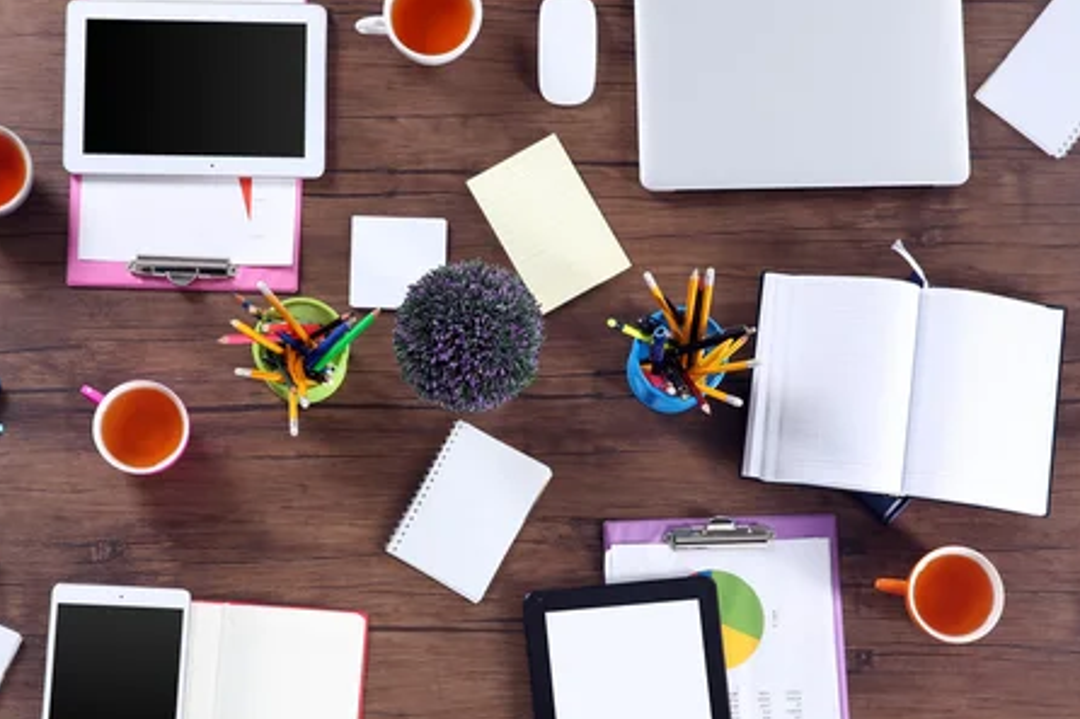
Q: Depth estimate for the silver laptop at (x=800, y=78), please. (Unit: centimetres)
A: 166.2
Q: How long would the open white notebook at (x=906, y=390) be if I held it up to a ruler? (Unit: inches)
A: 11.4
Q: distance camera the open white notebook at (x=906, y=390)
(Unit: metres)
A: 1.617
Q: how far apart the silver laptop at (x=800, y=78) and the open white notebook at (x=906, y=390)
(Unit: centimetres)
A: 32.8
